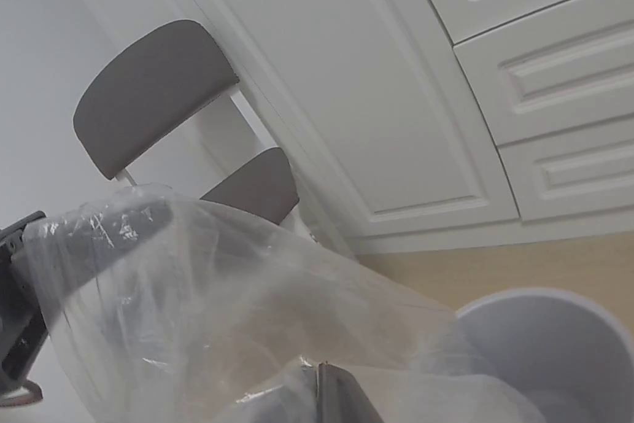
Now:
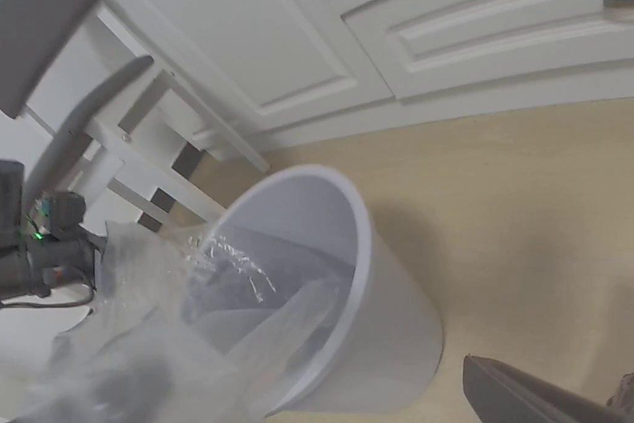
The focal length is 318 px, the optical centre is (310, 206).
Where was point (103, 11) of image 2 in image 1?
[237, 94]
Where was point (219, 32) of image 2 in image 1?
[360, 140]
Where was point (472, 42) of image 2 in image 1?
[601, 177]
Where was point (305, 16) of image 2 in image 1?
[460, 141]
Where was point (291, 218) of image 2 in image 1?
[494, 334]
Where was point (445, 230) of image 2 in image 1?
hidden
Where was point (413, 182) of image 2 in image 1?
hidden
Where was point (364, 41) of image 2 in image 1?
[510, 169]
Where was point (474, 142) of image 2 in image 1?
[590, 261]
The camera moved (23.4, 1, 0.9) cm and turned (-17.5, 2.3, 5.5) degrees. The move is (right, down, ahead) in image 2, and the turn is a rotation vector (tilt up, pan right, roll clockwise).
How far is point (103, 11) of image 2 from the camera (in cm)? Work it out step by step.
In image 1: (237, 94)
Lens distortion: too large to triangulate
Estimated depth ~ 54.0 cm
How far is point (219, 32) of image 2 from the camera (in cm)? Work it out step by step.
In image 1: (360, 140)
Lens distortion: too large to triangulate
Estimated depth ~ 56.7 cm
